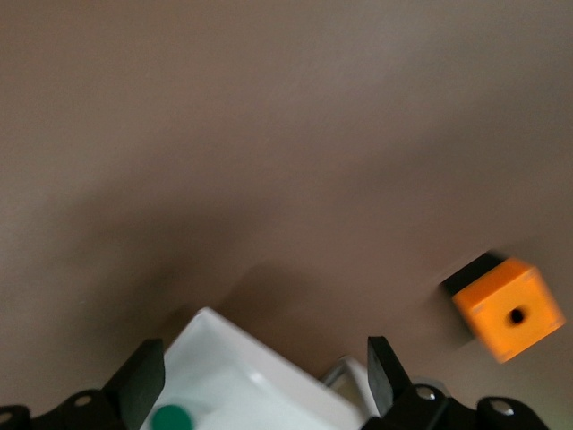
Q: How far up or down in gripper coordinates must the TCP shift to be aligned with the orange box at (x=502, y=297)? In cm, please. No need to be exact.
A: down: 4 centimeters
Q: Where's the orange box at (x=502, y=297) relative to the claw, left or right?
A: right
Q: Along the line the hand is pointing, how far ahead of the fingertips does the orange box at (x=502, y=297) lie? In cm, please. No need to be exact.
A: 18 centimeters
